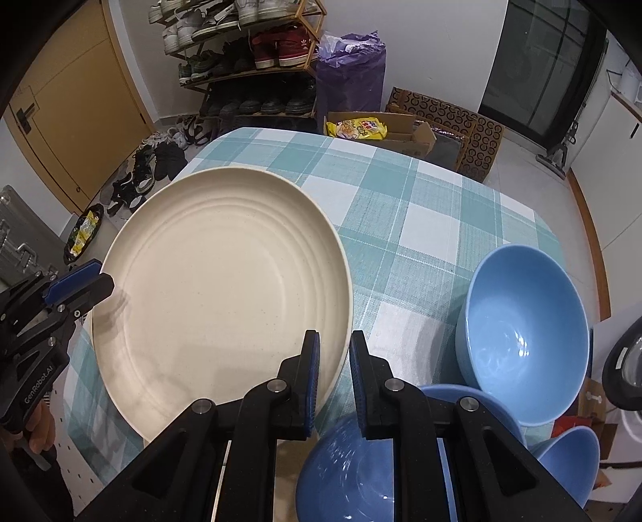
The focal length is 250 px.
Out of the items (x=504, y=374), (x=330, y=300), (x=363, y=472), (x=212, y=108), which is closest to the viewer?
(x=330, y=300)

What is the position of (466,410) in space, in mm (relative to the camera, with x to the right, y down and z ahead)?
(42, 41, 61)

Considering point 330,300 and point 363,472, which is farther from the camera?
point 363,472

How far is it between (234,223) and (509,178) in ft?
4.55

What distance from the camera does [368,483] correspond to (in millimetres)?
162

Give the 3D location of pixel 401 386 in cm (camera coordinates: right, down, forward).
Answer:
(2.3, 3.6, 7.5)

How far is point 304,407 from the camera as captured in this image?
2.75 inches

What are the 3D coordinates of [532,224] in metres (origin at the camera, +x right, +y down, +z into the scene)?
(0.332, -0.088, 0.302)

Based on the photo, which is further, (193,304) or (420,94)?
(420,94)

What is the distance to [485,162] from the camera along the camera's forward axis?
0.81 metres

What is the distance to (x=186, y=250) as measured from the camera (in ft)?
0.52

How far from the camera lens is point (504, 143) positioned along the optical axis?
44.64 inches

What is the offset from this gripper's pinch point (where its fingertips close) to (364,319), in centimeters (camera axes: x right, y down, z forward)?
(3.2, 0.6, 12.1)

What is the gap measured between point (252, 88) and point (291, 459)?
1.24 meters

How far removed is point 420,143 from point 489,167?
1.548ft

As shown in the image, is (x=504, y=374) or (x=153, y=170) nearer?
(x=504, y=374)

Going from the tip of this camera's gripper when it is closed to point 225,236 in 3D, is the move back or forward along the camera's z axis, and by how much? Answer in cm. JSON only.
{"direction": "forward", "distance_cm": 3.1}

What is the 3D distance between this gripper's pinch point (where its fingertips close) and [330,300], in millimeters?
26

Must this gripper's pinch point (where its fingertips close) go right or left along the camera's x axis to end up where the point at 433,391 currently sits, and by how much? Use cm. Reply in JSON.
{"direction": "right", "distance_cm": 6.3}

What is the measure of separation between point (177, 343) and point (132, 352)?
4.4 centimetres

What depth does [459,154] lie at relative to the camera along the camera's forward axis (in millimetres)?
803

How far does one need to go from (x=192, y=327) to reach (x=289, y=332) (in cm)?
6.8

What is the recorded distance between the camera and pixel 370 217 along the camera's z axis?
0.30 meters

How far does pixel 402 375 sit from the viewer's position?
8.81 inches

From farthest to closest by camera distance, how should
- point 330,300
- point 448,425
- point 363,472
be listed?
1. point 363,472
2. point 330,300
3. point 448,425

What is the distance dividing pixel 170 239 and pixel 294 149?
29.0cm

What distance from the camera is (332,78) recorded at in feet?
1.86
